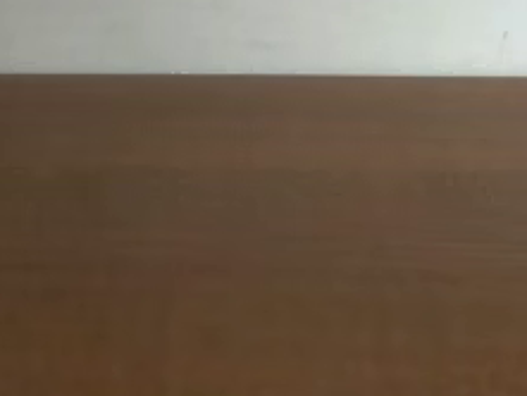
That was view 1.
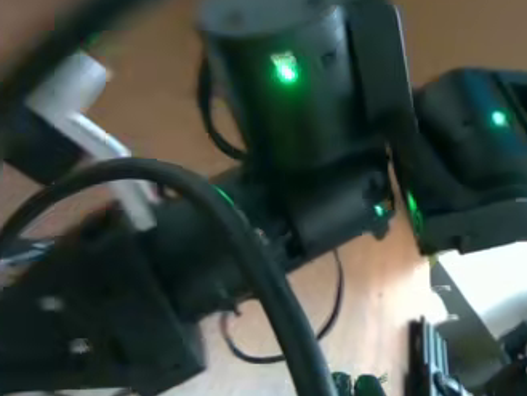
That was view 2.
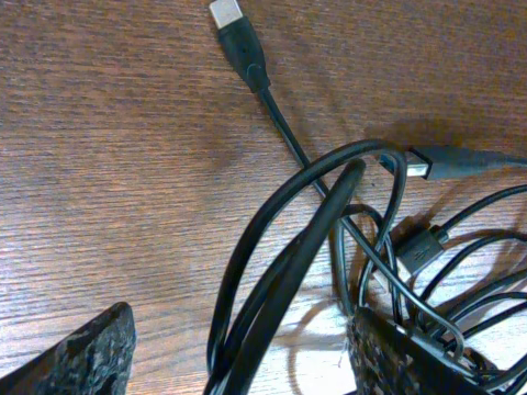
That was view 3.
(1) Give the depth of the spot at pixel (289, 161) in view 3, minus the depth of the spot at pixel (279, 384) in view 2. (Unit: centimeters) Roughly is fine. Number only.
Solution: -28
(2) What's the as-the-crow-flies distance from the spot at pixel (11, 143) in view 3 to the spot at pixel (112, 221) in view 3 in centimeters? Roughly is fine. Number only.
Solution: 4
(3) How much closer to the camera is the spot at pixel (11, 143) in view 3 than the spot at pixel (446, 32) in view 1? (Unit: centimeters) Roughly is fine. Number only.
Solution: 49
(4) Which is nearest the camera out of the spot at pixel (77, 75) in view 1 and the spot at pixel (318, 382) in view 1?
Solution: spot at pixel (318, 382) in view 1
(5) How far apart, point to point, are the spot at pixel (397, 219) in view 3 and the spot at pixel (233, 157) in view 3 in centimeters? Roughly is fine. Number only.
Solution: 8
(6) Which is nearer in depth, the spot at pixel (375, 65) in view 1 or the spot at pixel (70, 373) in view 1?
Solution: spot at pixel (70, 373) in view 1
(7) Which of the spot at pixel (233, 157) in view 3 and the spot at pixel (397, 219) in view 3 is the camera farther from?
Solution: spot at pixel (397, 219) in view 3
